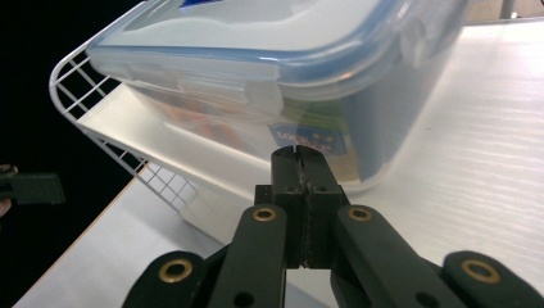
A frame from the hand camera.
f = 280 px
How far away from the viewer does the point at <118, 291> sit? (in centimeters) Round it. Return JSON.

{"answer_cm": 38}

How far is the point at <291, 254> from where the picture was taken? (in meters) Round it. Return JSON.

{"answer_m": 0.08}

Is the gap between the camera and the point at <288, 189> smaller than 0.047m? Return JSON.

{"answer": false}

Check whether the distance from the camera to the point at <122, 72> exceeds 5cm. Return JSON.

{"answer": true}

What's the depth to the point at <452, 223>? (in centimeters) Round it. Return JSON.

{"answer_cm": 27}

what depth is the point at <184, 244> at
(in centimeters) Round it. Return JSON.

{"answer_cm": 39}

